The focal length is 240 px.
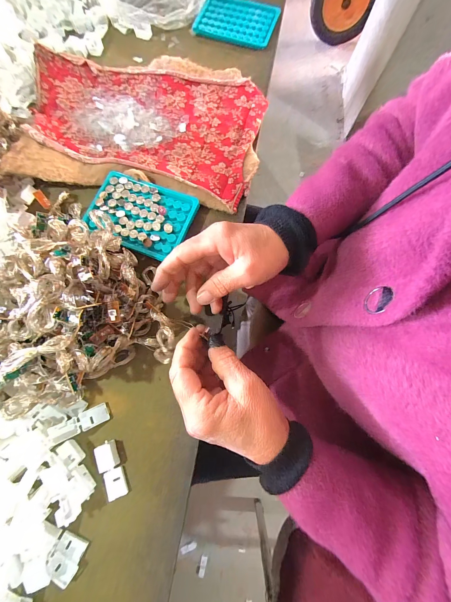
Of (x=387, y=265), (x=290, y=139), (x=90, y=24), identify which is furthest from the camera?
(x=290, y=139)

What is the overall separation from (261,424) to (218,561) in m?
0.997

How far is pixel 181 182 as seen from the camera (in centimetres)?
32.8

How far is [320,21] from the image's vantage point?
1.196m

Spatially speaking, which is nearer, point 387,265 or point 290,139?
point 387,265

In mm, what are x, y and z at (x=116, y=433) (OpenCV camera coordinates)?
(-122, 148, 271)

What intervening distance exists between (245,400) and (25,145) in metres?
0.419

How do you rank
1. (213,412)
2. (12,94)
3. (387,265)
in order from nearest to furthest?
(213,412) → (387,265) → (12,94)

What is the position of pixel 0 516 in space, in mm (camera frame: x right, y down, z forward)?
(-216, 207, 232)

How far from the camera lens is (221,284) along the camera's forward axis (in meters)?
0.243

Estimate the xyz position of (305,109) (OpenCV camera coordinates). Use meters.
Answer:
(0.404, -0.966, 1.220)

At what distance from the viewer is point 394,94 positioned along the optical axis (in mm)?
918

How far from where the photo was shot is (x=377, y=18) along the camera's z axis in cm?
95.4

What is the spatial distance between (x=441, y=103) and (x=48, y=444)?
0.496m

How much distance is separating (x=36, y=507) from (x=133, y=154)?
42.5 centimetres

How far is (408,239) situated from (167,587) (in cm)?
38.8

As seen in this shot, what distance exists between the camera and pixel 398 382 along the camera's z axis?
0.612 feet

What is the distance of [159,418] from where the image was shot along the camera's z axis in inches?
10.78

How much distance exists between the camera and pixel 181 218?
12.41 inches

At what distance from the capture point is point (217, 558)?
81.7cm

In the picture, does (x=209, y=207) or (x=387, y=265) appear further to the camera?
(x=209, y=207)

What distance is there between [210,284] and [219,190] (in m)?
0.156

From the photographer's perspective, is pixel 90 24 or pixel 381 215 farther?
pixel 90 24
